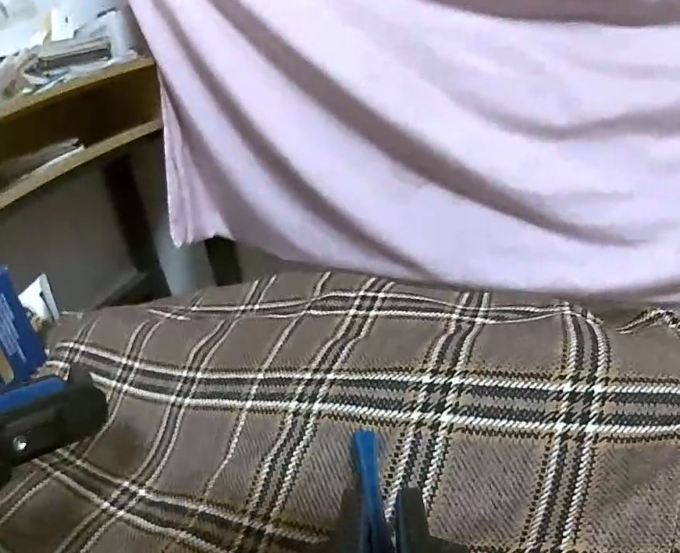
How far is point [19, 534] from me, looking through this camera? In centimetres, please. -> 15.6
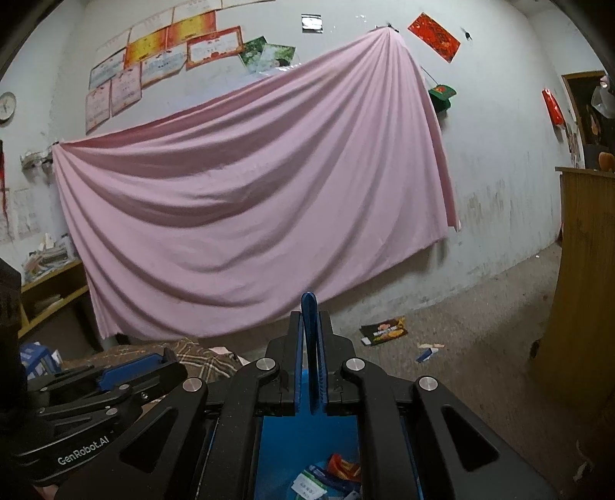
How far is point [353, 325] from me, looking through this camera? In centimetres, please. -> 111.7
